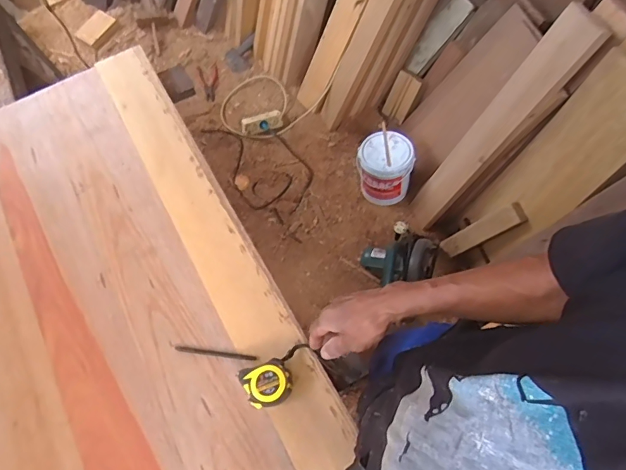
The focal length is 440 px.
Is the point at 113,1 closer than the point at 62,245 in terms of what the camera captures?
No

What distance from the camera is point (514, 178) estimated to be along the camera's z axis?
3.957ft

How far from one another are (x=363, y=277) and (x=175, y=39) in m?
1.292

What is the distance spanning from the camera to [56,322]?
0.768 meters

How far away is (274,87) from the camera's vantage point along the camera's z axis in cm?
177.3

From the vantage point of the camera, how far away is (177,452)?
2.190 feet

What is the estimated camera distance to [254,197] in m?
1.612

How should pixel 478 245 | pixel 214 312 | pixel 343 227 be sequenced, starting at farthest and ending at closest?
pixel 343 227 > pixel 478 245 > pixel 214 312

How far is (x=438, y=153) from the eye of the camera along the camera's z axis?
1809 millimetres

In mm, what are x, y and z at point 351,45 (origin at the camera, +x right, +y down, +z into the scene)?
(134, -658, 1543)

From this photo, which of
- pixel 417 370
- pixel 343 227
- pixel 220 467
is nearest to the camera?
pixel 417 370

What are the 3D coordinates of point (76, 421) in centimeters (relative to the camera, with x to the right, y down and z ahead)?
(-36.4, 28.8, 68.8)

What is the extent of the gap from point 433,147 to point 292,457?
4.729ft

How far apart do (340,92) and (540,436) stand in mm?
1536

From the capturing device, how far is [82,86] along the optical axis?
39.04 inches

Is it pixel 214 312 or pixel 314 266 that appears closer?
pixel 214 312

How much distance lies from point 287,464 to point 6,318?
543 mm

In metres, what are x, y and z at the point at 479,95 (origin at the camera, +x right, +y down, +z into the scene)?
(0.593, -0.497, 1.581)

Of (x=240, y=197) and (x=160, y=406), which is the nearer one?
(x=160, y=406)

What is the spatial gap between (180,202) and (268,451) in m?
0.468

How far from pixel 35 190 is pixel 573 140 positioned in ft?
4.012

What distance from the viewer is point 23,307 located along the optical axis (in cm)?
78.4

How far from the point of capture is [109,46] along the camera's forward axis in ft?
6.170
